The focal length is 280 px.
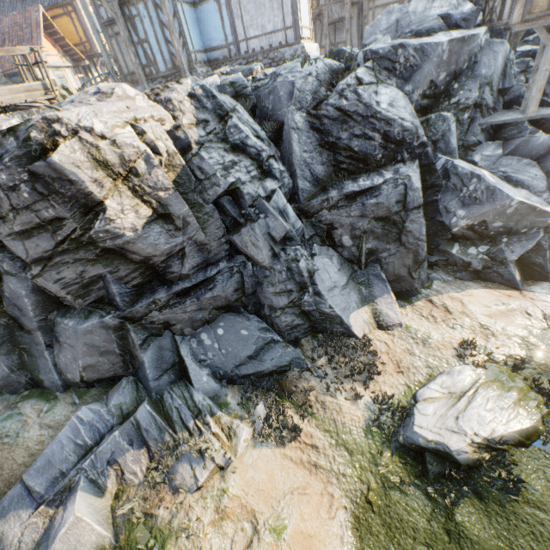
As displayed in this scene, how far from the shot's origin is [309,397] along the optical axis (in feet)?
26.3

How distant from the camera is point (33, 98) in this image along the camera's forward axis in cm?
678

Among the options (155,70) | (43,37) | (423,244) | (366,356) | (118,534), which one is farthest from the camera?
(43,37)

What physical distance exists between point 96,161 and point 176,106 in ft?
8.75

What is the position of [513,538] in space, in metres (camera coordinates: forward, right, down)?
(5.54, 4.81, 5.31)

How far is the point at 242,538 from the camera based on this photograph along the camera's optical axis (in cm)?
564

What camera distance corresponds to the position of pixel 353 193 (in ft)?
29.1

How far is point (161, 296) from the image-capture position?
7.69 meters

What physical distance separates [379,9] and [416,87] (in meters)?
14.3

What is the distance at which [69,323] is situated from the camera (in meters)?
7.34

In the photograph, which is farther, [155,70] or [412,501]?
[155,70]

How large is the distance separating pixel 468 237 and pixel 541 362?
4.98 m

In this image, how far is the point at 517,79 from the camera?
12398mm

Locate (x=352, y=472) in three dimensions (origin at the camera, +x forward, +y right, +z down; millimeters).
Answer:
(6652, 1881, 4771)

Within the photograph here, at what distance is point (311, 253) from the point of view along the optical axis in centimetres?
924

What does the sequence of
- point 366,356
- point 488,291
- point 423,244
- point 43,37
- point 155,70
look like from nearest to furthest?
point 366,356
point 423,244
point 488,291
point 155,70
point 43,37

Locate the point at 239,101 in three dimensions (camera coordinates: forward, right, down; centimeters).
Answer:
(918, -119, -578)

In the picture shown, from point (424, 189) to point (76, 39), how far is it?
94.0 feet

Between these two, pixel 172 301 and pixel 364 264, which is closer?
pixel 172 301

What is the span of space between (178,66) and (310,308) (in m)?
13.6

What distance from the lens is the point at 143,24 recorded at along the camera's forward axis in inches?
506

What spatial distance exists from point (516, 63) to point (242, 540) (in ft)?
68.0

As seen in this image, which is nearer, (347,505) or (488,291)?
(347,505)
